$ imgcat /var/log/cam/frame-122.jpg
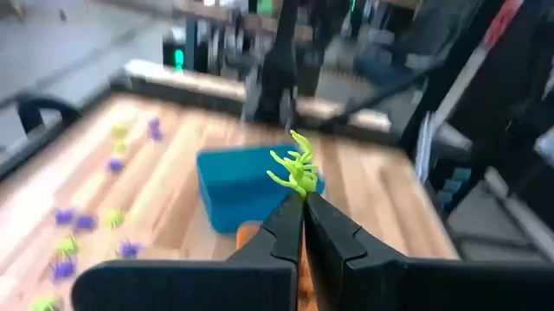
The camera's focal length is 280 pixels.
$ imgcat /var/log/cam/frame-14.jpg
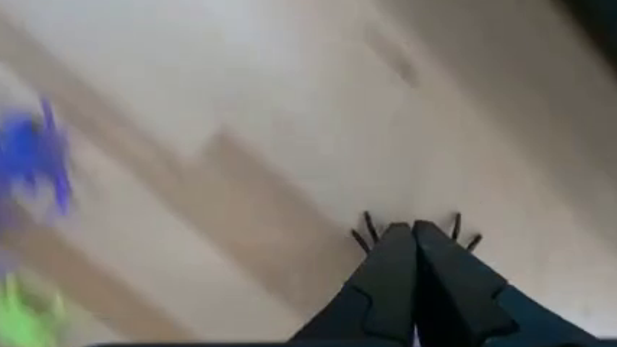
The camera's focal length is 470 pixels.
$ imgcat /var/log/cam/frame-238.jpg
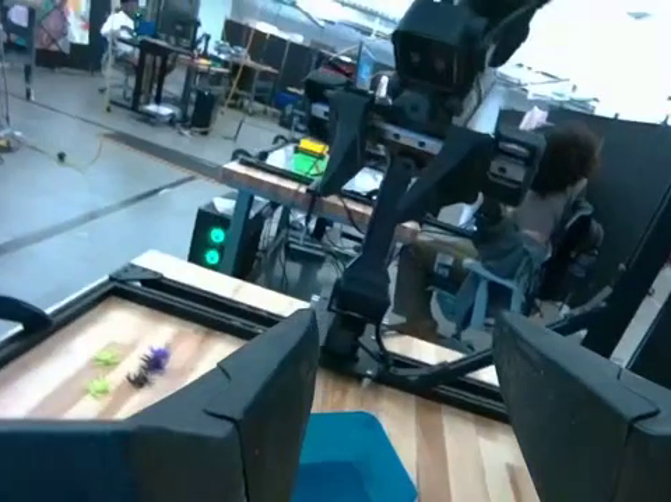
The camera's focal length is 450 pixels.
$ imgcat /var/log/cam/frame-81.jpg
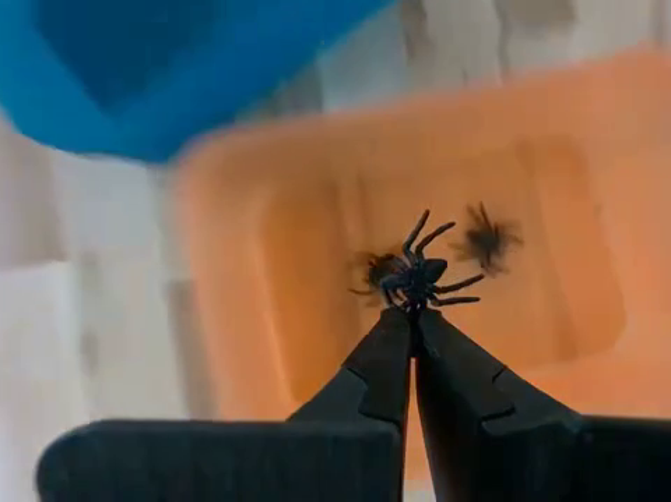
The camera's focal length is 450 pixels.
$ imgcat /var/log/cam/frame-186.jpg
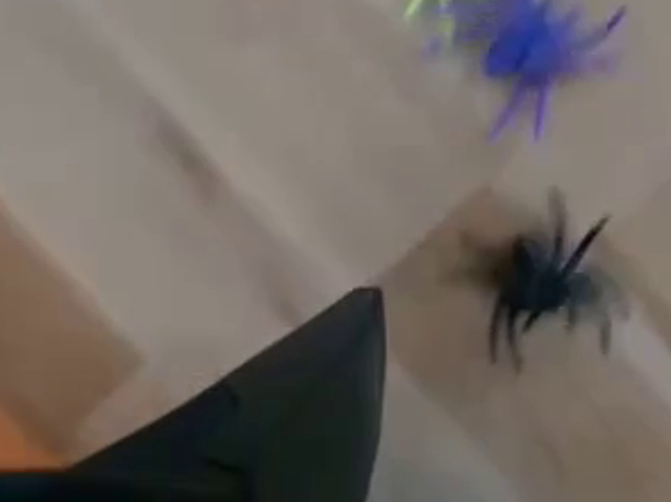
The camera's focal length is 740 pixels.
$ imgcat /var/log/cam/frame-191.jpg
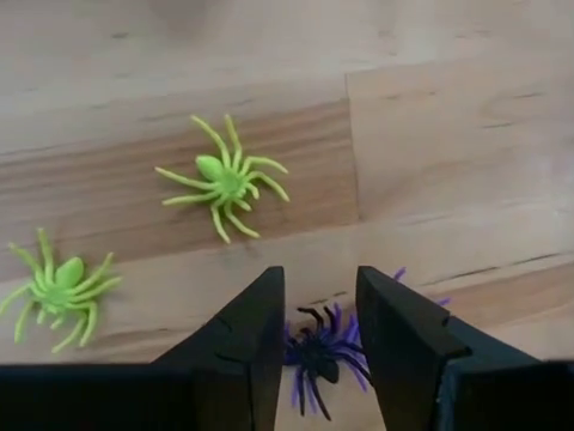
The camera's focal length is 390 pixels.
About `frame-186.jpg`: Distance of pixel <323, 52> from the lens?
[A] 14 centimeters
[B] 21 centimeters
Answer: A
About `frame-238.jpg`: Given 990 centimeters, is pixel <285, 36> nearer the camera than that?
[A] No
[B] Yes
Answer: B
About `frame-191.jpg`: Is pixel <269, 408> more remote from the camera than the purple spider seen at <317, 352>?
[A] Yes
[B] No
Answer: B
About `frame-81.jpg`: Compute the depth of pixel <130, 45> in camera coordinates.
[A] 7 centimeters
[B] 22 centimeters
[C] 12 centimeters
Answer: B
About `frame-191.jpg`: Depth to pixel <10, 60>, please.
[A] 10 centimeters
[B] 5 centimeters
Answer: A
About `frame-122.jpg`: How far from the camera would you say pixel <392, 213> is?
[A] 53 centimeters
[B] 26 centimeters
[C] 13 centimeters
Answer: A
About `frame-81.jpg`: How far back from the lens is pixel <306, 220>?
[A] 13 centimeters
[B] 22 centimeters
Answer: B
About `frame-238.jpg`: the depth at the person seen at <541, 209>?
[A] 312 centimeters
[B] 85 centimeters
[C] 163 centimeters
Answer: C
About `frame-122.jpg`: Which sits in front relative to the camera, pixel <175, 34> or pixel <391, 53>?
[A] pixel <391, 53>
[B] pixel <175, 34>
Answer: B
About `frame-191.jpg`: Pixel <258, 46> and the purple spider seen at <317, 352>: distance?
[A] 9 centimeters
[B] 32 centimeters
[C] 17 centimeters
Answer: A
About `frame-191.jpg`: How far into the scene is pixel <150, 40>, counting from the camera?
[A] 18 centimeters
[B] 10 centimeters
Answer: B
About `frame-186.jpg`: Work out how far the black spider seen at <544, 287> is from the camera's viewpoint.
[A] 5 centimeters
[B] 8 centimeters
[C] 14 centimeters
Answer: C
